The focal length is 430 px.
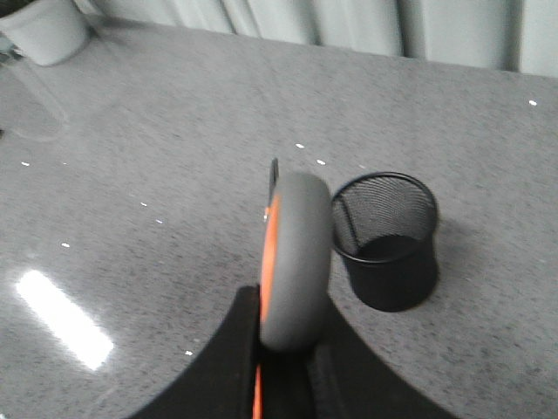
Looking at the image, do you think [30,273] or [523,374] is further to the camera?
[30,273]

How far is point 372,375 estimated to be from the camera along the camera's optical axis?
0.071 meters

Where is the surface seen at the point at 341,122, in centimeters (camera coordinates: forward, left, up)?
(55.8, -7.7, 10.2)

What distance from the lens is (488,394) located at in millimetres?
320

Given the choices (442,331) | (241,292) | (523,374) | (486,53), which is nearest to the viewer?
(241,292)

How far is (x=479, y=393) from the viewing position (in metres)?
0.322

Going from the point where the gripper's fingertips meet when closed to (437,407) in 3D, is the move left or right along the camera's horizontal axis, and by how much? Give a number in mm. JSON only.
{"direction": "right", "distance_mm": 21}

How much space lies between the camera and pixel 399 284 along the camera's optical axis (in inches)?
13.42

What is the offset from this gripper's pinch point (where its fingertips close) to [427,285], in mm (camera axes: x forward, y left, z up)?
(249, -123, -41)

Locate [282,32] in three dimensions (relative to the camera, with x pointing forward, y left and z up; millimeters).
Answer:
(728, 1, 284)

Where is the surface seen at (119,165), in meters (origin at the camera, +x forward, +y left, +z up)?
(0.655, 0.249, 0.053)

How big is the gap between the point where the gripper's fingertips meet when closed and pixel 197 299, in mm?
358

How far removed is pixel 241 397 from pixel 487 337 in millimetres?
336

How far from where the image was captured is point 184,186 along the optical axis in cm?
57.9

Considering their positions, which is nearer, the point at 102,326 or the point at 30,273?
the point at 102,326

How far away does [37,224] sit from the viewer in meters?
0.625

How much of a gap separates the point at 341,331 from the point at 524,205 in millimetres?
387

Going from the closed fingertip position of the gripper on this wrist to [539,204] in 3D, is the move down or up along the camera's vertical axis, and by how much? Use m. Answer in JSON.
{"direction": "up", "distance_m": 0.028}

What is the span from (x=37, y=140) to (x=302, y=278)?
842mm

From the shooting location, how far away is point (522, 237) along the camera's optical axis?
38.8 cm

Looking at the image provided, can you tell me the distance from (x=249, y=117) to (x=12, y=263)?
38.3 centimetres

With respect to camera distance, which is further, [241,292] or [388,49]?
[388,49]

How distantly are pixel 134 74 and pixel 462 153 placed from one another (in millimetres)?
630

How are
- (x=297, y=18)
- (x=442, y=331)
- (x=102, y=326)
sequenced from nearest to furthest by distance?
(x=442, y=331) → (x=102, y=326) → (x=297, y=18)

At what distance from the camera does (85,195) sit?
633 mm

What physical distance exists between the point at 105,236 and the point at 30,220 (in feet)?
0.522

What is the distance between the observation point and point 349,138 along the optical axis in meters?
0.537
